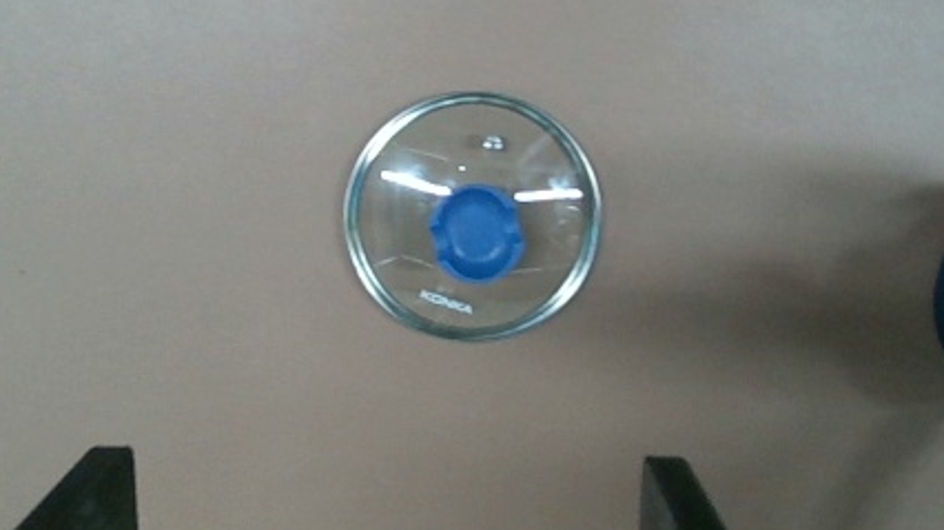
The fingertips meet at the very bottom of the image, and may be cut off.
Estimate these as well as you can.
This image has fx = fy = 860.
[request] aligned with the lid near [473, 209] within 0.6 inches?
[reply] No.
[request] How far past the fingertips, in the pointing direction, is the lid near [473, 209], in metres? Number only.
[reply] 0.367
